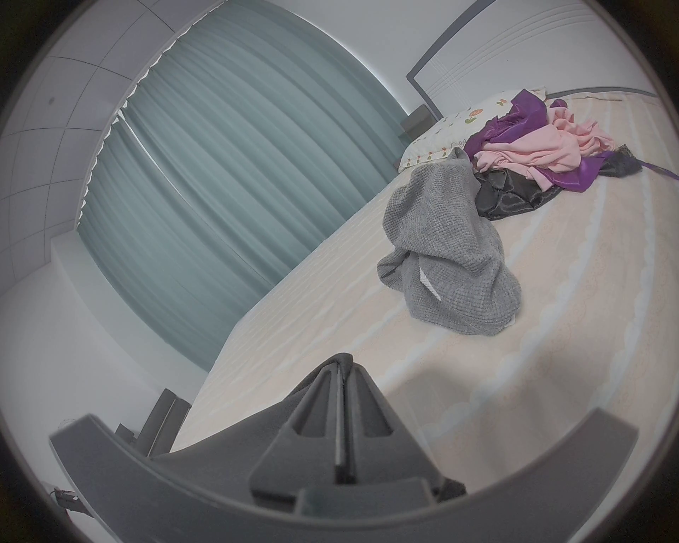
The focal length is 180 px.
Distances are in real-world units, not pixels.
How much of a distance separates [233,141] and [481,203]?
1.523 m

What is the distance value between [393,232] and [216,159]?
4.937ft

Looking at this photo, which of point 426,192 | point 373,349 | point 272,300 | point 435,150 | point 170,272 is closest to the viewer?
point 426,192

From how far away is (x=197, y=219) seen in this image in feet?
3.978

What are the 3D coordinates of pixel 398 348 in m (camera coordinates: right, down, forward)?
(0.069, 0.090, 0.197)

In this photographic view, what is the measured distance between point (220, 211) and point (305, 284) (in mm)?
1083

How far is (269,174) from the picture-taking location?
116.8 cm

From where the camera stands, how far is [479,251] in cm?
13.3

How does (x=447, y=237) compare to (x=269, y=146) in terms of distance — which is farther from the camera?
(x=269, y=146)

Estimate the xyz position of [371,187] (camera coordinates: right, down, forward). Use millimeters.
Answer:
(245, -626, 1283)

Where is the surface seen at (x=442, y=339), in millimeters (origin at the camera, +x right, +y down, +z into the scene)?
(105, 70, 165)

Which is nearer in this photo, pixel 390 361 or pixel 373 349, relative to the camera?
pixel 390 361

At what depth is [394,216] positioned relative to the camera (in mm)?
211

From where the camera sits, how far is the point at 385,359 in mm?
198

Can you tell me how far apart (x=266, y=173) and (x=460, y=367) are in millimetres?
1437

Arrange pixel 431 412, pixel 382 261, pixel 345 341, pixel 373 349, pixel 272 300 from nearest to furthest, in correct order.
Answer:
pixel 431 412 → pixel 373 349 → pixel 345 341 → pixel 382 261 → pixel 272 300

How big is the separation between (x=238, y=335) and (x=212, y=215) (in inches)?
37.40

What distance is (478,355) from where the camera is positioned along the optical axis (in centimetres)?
12.8

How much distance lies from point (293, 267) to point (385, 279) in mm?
1202

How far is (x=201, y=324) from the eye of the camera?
1.573m

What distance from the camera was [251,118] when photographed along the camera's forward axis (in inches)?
39.05

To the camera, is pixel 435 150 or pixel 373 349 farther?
pixel 435 150

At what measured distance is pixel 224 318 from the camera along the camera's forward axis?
154.6 centimetres
